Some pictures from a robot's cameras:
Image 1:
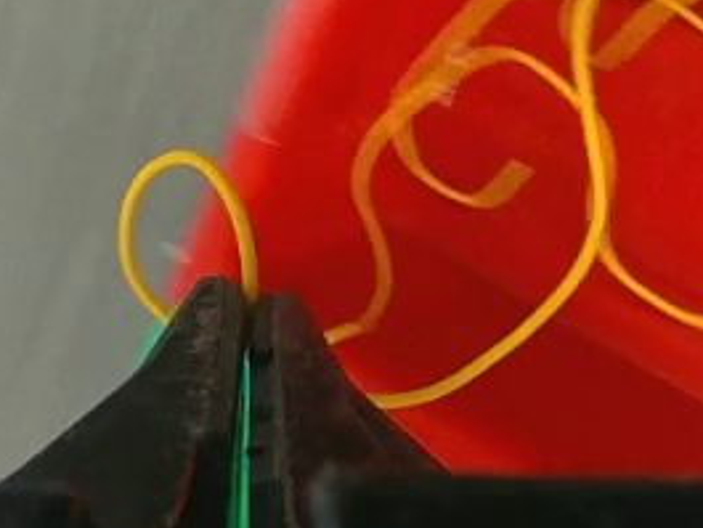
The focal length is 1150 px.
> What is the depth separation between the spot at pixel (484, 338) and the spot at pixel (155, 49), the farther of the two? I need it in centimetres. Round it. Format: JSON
{"estimate_cm": 4}
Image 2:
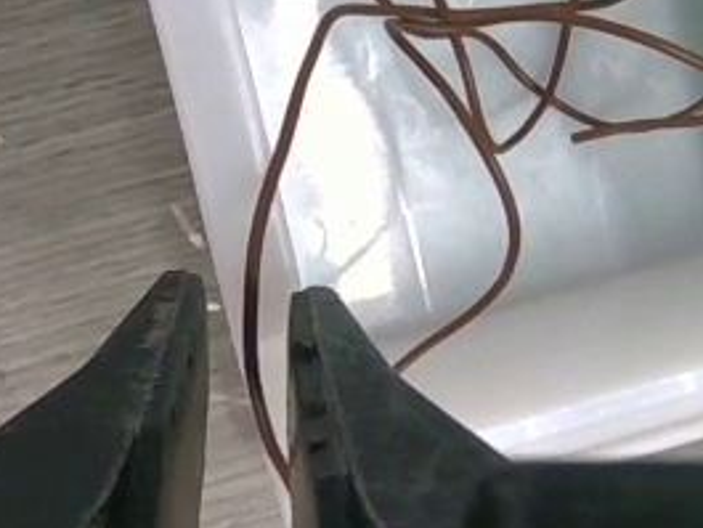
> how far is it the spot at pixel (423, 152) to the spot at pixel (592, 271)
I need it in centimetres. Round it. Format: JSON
{"estimate_cm": 5}
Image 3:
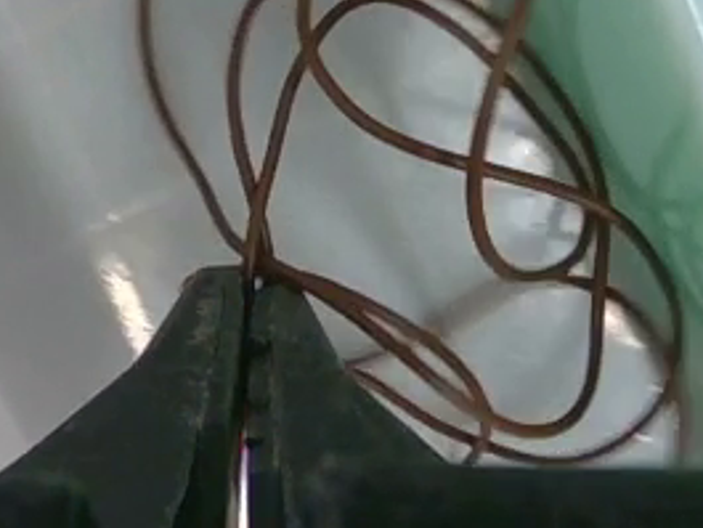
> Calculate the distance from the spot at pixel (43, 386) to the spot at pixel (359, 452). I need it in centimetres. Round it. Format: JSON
{"estimate_cm": 10}
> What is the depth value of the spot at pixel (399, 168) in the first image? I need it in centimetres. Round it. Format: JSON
{"estimate_cm": 28}
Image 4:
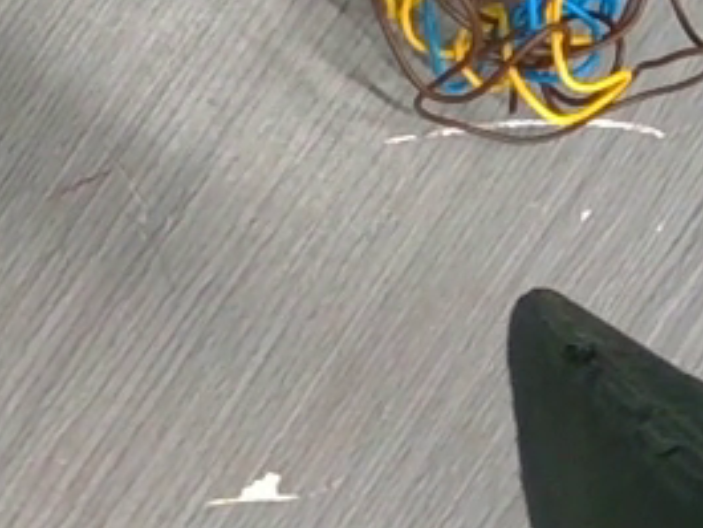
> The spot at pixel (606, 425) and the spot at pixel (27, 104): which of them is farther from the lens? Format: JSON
{"estimate": "spot at pixel (27, 104)"}
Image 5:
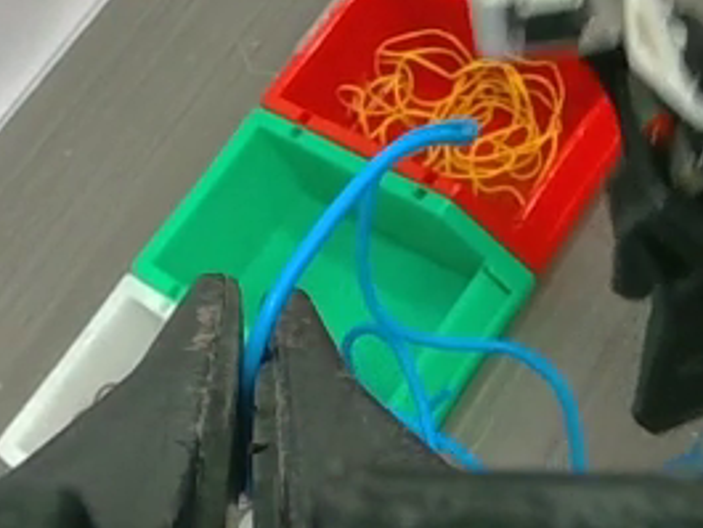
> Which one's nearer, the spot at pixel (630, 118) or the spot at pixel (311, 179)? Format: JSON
{"estimate": "spot at pixel (630, 118)"}
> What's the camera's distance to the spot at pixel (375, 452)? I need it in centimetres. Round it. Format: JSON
{"estimate_cm": 9}
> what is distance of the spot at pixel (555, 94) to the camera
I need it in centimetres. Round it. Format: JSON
{"estimate_cm": 65}
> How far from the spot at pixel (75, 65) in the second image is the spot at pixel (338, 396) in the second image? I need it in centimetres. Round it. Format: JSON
{"estimate_cm": 14}
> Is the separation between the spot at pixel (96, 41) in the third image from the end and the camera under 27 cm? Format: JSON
{"estimate": true}
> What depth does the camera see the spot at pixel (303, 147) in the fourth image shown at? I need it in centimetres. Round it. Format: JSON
{"estimate_cm": 29}
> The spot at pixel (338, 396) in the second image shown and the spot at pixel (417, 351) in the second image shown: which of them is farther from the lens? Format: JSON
{"estimate": "spot at pixel (417, 351) in the second image shown"}
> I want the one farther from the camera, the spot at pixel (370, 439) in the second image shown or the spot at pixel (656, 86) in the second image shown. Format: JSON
{"estimate": "spot at pixel (656, 86) in the second image shown"}
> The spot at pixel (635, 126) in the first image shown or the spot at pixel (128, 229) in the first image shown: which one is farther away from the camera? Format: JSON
{"estimate": "spot at pixel (128, 229) in the first image shown"}
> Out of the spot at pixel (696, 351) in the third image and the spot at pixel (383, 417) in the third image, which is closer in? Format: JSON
{"estimate": "spot at pixel (383, 417) in the third image"}
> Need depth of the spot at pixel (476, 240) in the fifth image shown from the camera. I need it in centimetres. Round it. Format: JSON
{"estimate_cm": 59}
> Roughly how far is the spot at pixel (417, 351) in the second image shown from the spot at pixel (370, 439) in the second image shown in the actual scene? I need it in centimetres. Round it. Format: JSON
{"estimate_cm": 14}
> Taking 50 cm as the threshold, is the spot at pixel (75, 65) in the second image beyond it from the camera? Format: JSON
{"estimate": false}
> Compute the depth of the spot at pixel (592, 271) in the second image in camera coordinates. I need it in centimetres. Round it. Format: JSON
{"estimate_cm": 25}
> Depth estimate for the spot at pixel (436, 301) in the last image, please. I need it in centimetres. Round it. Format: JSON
{"estimate_cm": 65}
